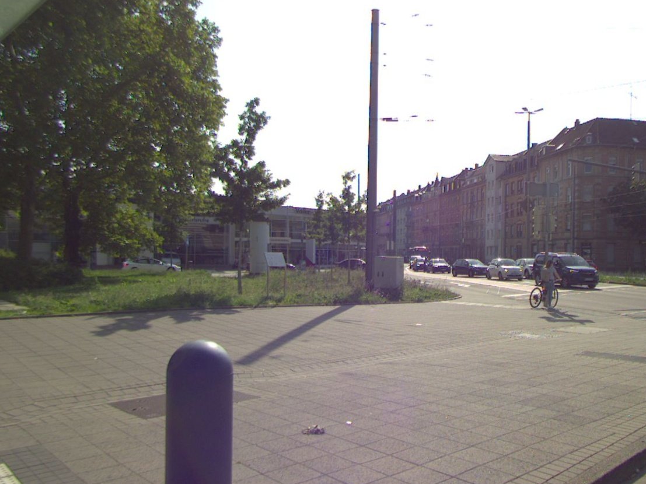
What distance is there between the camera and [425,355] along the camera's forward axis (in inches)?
345

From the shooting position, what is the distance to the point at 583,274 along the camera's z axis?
29.4 metres

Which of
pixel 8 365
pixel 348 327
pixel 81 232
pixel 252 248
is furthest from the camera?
pixel 252 248

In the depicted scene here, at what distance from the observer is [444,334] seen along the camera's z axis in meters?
11.1

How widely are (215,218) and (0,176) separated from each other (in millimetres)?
17877

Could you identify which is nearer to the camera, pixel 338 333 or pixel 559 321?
pixel 338 333

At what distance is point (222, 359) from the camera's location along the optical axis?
8256 mm

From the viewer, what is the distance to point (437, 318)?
541 inches

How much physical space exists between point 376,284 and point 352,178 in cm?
1241

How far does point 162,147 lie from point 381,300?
1335cm

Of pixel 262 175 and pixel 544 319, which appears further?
pixel 262 175

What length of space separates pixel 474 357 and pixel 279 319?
5164mm

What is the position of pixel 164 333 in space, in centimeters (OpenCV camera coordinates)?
(-275, 154, 1035)

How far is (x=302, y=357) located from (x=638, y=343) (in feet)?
19.6

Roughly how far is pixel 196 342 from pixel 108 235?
29.2 meters

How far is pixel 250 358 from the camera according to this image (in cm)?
836

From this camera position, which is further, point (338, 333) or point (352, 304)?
point (352, 304)

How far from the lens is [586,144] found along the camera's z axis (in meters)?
70.9

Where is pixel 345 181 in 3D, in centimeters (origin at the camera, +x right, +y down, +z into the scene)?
(114, -288, 2883)

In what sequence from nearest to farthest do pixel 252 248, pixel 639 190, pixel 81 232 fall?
1. pixel 81 232
2. pixel 252 248
3. pixel 639 190

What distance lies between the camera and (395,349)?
939cm

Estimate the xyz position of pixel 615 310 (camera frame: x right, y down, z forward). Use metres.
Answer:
(9.38, 2.10, 17.72)

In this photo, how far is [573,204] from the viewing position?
72.7 meters
